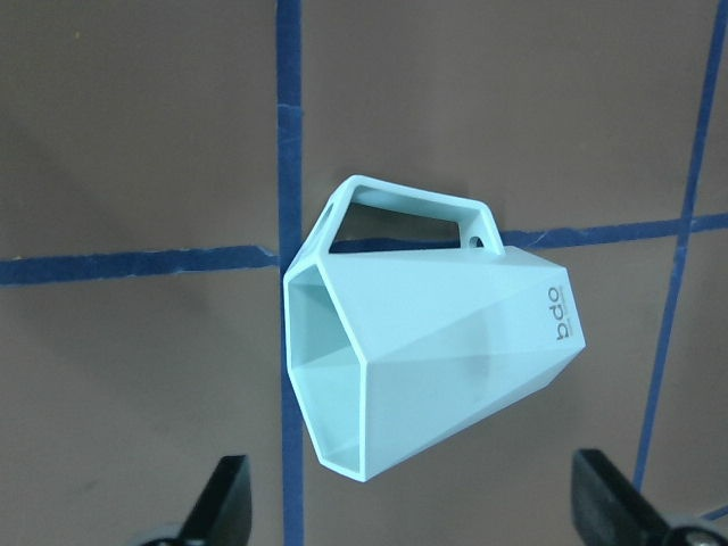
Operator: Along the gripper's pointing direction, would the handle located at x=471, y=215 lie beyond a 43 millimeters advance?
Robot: Yes.
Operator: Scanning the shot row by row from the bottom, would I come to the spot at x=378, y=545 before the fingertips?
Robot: Yes.
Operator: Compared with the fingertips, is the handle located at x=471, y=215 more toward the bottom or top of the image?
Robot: Top.
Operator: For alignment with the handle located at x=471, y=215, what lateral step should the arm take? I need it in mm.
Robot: right 34
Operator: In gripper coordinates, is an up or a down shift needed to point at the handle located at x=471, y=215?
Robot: up
